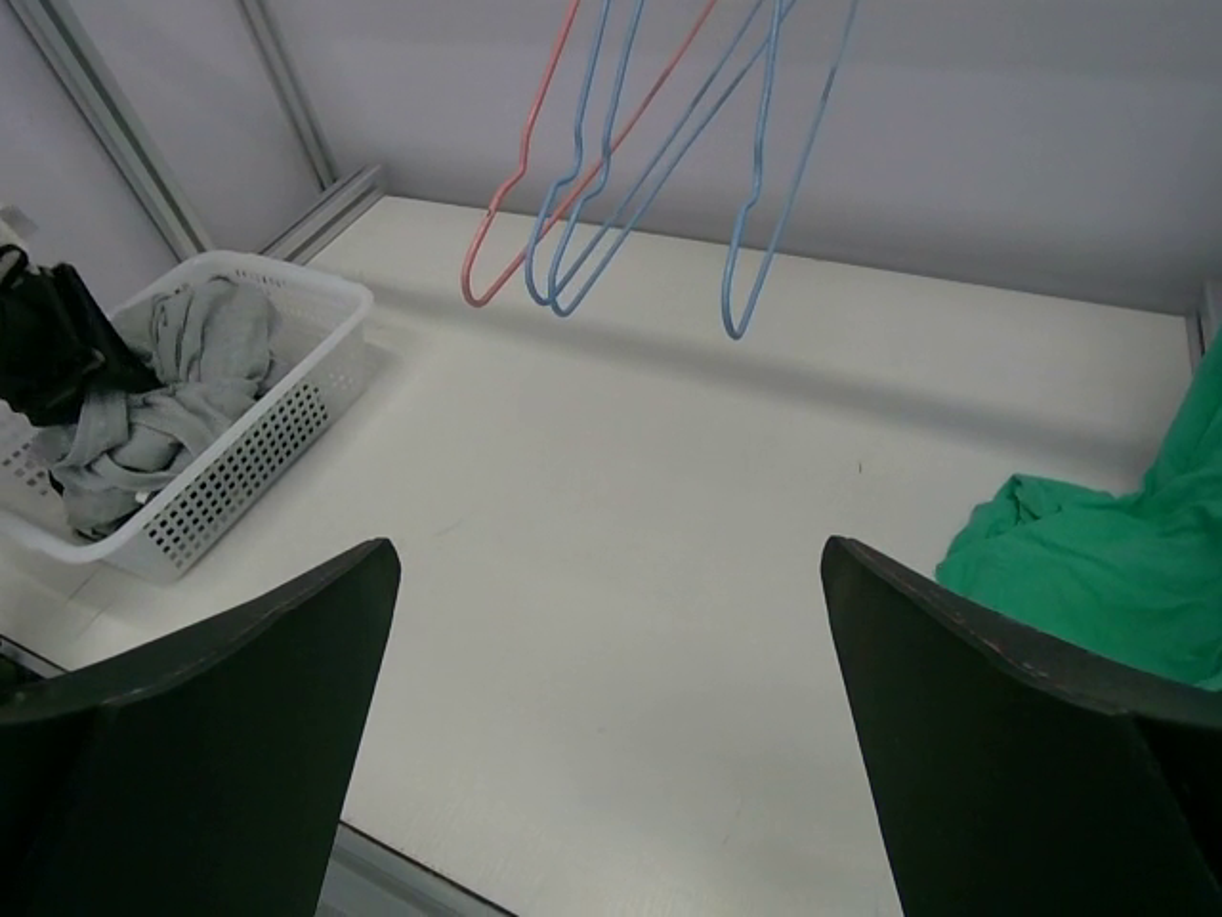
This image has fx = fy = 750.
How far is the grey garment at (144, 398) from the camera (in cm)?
65.8
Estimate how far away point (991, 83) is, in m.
0.669
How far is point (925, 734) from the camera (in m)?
0.102
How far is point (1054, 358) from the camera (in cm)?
70.4
